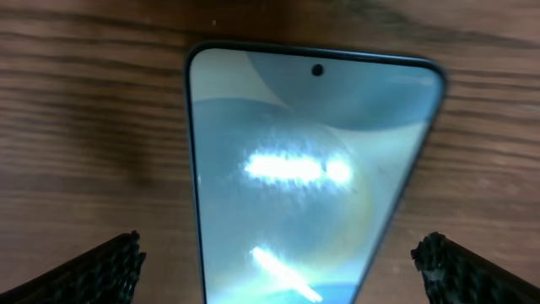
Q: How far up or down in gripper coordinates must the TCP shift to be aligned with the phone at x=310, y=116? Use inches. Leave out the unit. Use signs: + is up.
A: 1.6
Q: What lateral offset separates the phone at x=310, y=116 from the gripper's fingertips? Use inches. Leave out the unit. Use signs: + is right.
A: 0.6
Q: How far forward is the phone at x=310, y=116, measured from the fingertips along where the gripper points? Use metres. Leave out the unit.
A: 0.021
